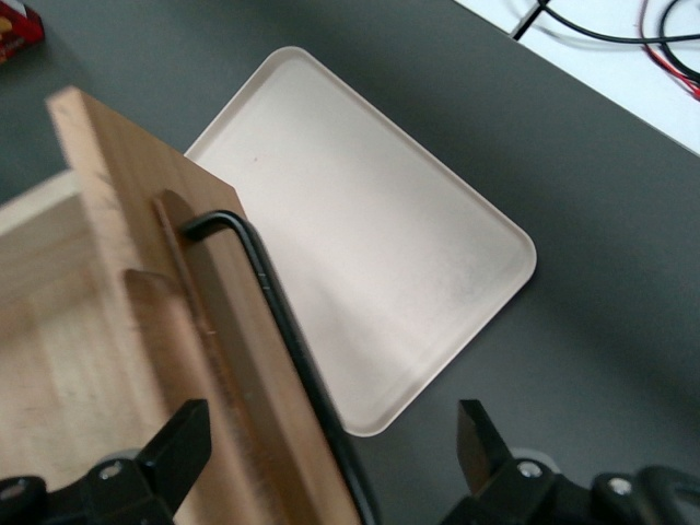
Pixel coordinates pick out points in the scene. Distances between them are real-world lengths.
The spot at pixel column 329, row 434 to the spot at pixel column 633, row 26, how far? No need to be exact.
My estimate is 50 cm.

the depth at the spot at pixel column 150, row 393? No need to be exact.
17 cm, roughly.

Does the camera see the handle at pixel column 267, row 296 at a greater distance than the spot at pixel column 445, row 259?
No

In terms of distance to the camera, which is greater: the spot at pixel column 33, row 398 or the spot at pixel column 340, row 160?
The spot at pixel column 340, row 160 is the farther one.

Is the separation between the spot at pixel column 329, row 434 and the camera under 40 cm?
Yes

